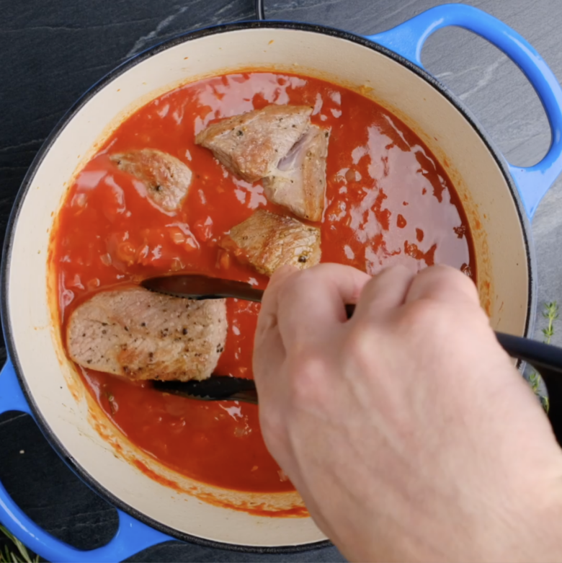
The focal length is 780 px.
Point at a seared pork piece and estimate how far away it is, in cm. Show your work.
Pixel: (147, 335)
Edges: (66, 331), (225, 338)
Apparent size = sqrt((225 - 66)**2 + (338 - 331)**2) = 159 px
Actual size ~ 7.8 cm
Depth = focal length * actual size / apparent size = 780 * 7.8 / 159 = 38.3 cm
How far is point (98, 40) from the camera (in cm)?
39.0
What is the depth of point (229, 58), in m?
0.380
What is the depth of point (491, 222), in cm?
38.7
